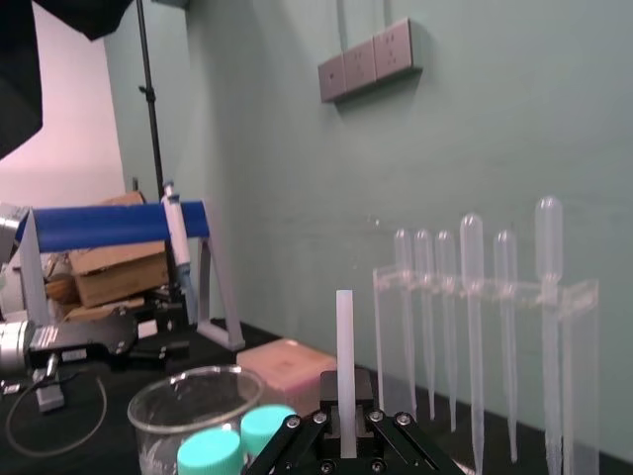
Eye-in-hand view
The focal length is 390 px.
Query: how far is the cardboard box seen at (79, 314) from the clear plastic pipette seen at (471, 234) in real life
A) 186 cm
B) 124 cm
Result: A) 186 cm
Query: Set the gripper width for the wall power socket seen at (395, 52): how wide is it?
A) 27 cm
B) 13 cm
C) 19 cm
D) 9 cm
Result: D) 9 cm
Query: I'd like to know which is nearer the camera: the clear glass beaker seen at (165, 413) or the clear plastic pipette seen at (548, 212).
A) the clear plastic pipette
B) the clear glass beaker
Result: A) the clear plastic pipette
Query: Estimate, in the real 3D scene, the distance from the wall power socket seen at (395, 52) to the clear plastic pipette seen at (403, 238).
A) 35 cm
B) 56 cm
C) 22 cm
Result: B) 56 cm
